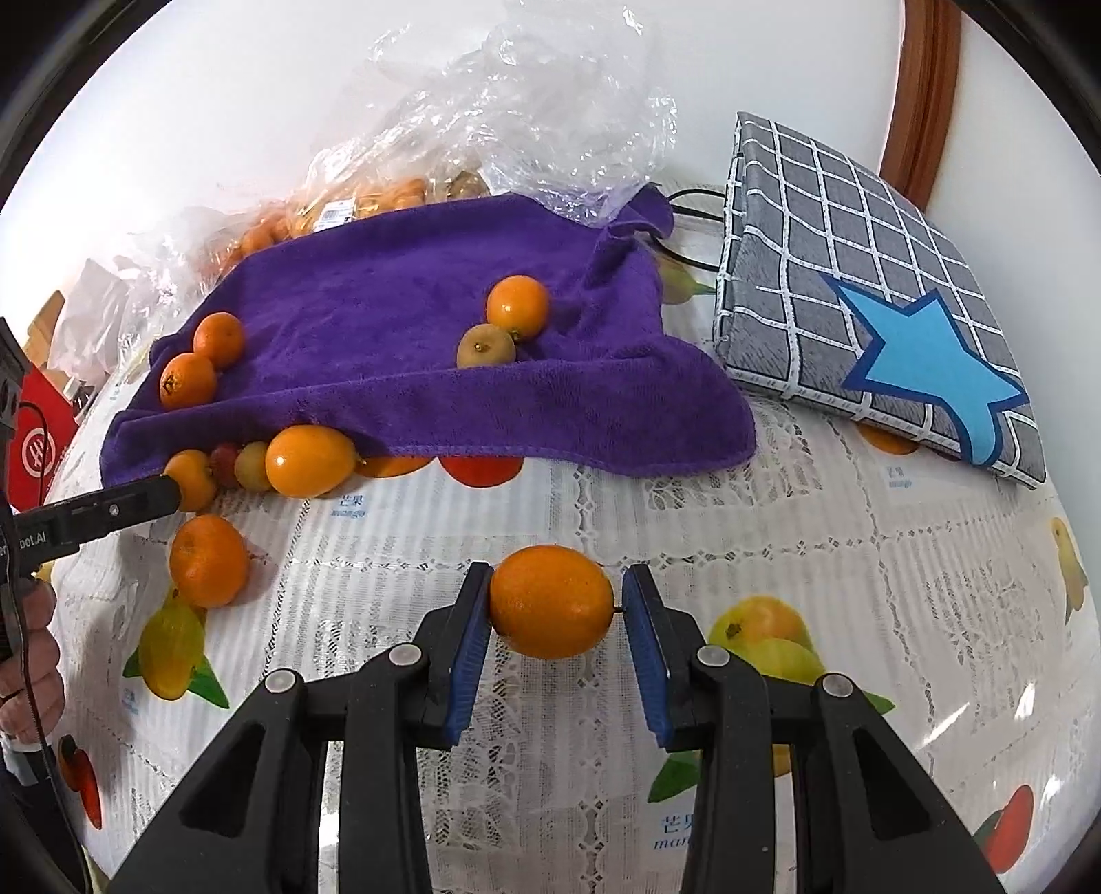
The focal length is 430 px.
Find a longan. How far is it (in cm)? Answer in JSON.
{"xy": [486, 346], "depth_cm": 17.5}
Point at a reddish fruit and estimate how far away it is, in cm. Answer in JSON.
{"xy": [226, 463], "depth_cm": 16.2}
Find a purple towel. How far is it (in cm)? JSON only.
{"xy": [386, 330], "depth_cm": 22.6}
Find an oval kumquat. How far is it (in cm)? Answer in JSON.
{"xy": [551, 602], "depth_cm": 10.0}
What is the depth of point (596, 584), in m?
0.105
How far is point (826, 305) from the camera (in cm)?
19.8
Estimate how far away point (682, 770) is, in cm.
9.9
